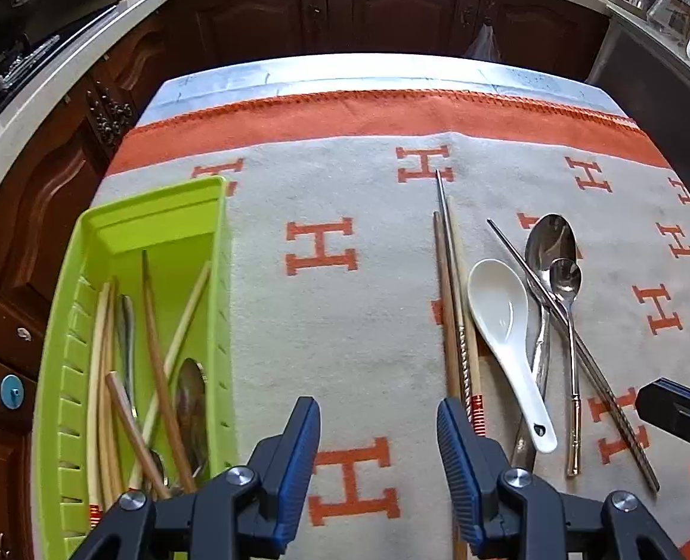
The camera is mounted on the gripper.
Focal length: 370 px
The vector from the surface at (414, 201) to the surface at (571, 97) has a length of 13.7 inches.
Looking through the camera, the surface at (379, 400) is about 7.4 inches away.
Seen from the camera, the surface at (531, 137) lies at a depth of 12.5 inches.
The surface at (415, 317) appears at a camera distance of 8.5 inches.
